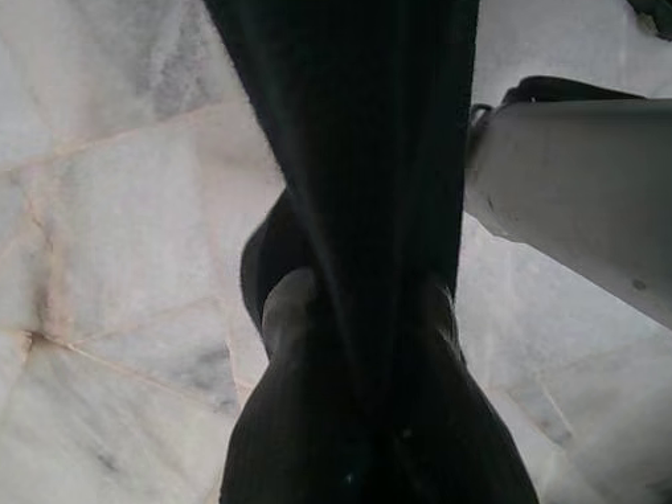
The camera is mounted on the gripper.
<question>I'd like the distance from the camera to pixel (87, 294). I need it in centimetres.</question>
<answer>Roughly 67.0 centimetres.</answer>
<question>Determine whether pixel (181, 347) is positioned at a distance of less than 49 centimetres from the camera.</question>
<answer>No.</answer>
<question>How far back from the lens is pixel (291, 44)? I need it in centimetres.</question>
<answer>It's 7.7 centimetres away.</answer>
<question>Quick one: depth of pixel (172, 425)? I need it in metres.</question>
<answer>About 0.727 metres from the camera.</answer>
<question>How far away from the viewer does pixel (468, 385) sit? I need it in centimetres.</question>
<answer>I'd estimate 6.6 centimetres.</answer>
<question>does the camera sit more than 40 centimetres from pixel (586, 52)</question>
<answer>Yes.</answer>
